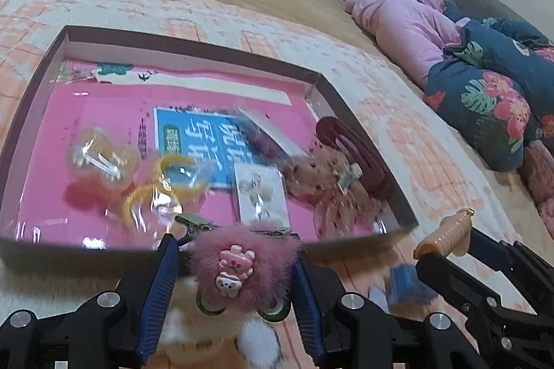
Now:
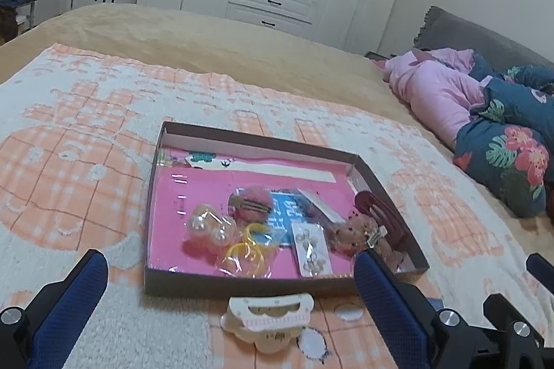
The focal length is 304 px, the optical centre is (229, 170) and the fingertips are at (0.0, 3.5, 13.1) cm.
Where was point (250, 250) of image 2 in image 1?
[160, 196]
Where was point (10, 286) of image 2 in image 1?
out of view
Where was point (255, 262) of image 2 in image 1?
[167, 215]
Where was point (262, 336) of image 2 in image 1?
[175, 346]
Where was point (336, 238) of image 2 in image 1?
[293, 177]
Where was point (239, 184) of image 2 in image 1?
[158, 101]
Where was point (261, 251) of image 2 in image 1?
[179, 196]
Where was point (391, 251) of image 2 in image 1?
[368, 199]
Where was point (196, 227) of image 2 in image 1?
[79, 162]
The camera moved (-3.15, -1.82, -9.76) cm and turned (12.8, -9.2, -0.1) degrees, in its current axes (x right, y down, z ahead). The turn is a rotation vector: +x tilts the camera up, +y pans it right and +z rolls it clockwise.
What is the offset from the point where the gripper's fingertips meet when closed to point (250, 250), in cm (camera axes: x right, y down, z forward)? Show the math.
In image 1: (160, 196)
Lens distortion: small
Corrected for the turn = (160, 196) rotated by (-12.8, 9.2, 0.1) degrees = (208, 266)
Shift in x = 208 − 250 = -42 px
Pixels from centre = 208 − 229 = -21 px
Depth = (focal length × move right − pixels from centre × move ahead) ÷ shift = (304 × (-3.15) − (-21) × (-9.76)) ÷ (-42) = (-957.6 − 204.96) ÷ (-42) = -1162.56 ÷ (-42) = 27.7 cm
Right of the camera ≈ 2.0 cm
Down from the camera ≈ 7.5 cm
From the fingertips = (right, down, depth) − fingertips = (2.0, 7.5, 27.7) − (0.0, 3.5, 13.1) = (2.0, 4.0, 14.6) cm
Between the fingers? no
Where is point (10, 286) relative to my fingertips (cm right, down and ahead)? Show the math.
In image 1: out of view, so can't triangulate
Depth by eye ≈ 18.5 cm
Right of the camera ≈ -17.6 cm
Down from the camera ≈ 9.4 cm
From the fingertips = (right, down, depth) − fingertips = (-17.6, 9.4, 18.5) − (0.0, 3.5, 13.1) = (-17.6, 5.9, 5.4) cm
Between the fingers? no
